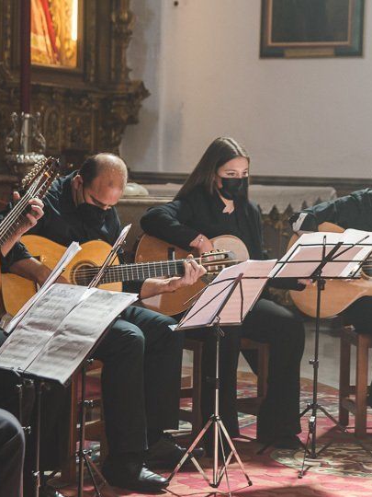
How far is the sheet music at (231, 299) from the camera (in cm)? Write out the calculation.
Edges: (173, 328), (276, 261)
True size ≈ 48.0 cm
Size in the image = sqrt((276 - 173)^2 + (328 - 261)^2) = 123 px
Focal length ≈ 1000 px
Depth = focal length * true size / size in the image = 1000 * 48.0 / 123 = 390.2 cm
